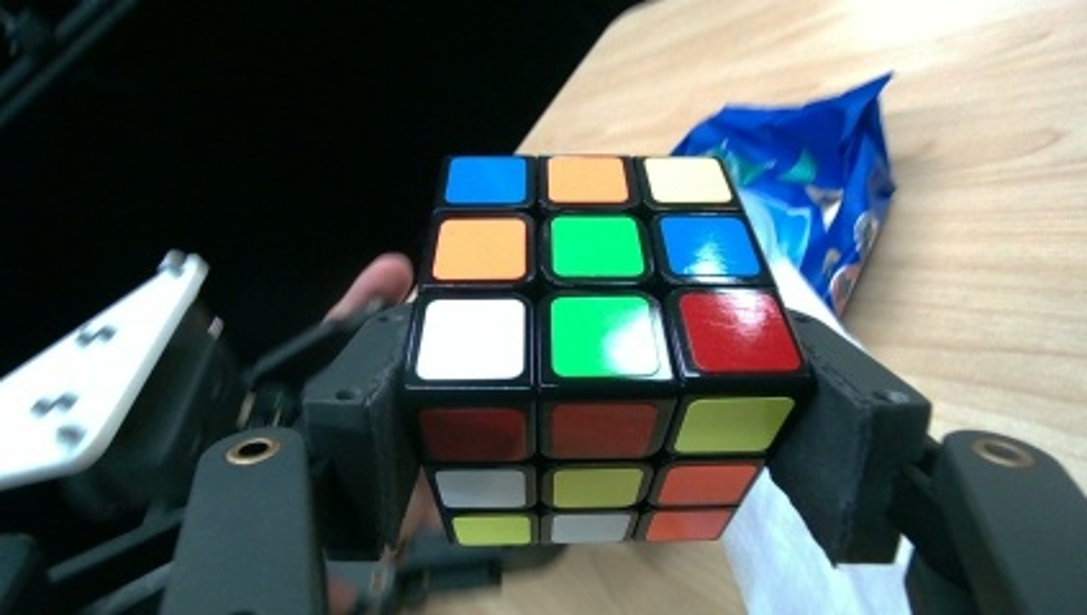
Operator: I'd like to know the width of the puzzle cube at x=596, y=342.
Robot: It measures about 0.055 m.
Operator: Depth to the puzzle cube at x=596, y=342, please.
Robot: 0.080 m.
